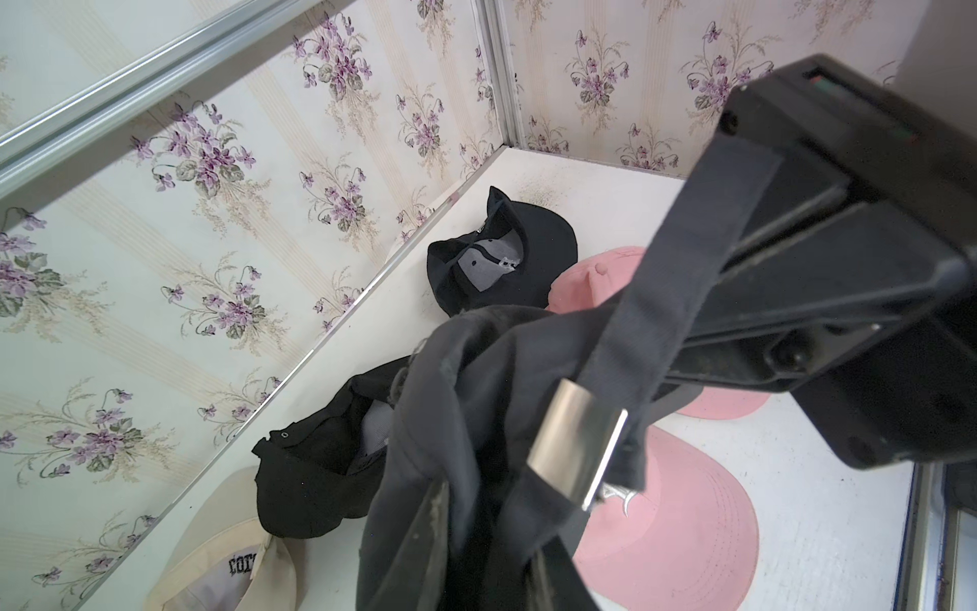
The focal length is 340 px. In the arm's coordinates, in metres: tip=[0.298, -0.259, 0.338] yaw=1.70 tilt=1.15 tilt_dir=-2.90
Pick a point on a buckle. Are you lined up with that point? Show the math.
Buckle: pixel (576, 444)
Spot straight below the gripper: (482, 495)
Error right in the picture: about 0.027 m
Error up in the picture: about 0.004 m
Picture right, in the arm's axes = (cos(yaw), sin(yaw)) = (cos(1.70), sin(1.70)) = (-0.129, 0.992)
Picture up, in the arm's axes = (-sin(yaw), cos(yaw)) = (-0.992, -0.129)
Move = error right * picture right + error up * picture up = 0.027 * (-0.129, 0.992) + 0.004 * (-0.992, -0.129) = (-0.007, 0.026) m
New position = tip + move = (0.298, -0.259) + (-0.007, 0.026) = (0.291, -0.233) m
Length of the move = sqrt((-0.007)^2 + 0.026^2) = 0.027 m
Lined up (within 0.02 m)? 0.027 >= 0.02, so no
